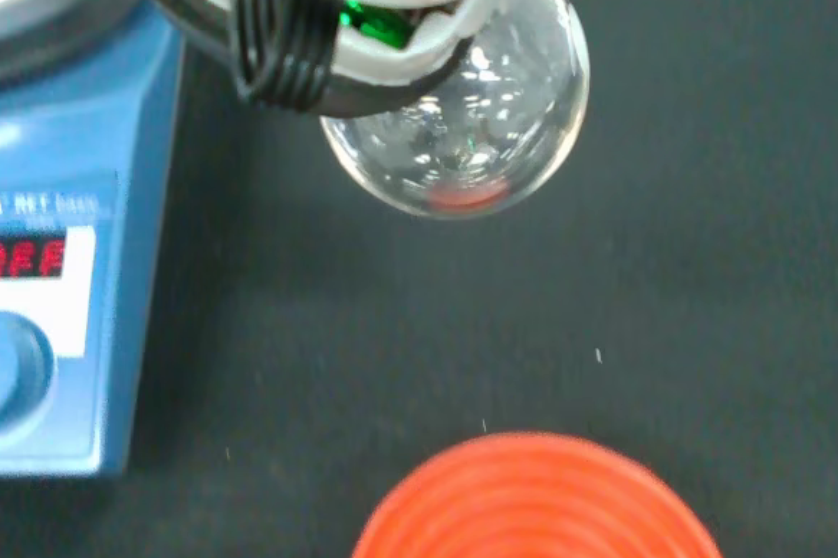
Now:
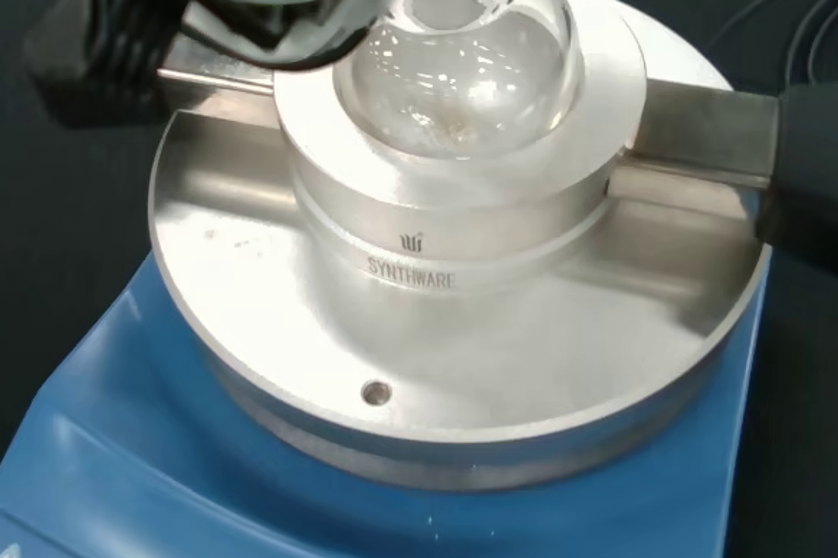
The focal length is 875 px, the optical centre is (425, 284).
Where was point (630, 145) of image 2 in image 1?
out of view
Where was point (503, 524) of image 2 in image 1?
[24, 95]
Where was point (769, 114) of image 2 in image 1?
out of view
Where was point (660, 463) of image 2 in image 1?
[121, 47]
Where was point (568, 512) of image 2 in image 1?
[64, 80]
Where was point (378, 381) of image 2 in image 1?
out of view
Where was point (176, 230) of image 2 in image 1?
out of view
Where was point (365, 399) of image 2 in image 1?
out of view
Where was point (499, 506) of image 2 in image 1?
[21, 89]
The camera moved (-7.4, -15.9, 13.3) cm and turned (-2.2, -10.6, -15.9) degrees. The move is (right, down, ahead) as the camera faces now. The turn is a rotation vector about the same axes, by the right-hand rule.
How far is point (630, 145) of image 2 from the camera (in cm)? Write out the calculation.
Same point in image 1: out of view, so can't triangulate
Estimated depth ≈ 17.9 cm
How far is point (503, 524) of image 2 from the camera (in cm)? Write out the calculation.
Same point in image 1: (24, 95)
Lens distortion: small
Without the rotation = (24, 95) rotated by (2.2, 10.6, 15.9) degrees = (268, -5)
Shift in y = -5 − 524 = -529 px
Pixels from centre = -5 − 284 = -289 px
Depth = (focal length × move down − pixels from centre × move ahead) / shift = (875 × (-15.9) − (-289) × 13.3) / (-529) = (-13912.5 − (-3843.7)) / (-529) = -10068.8 / (-529) = 19.0 cm
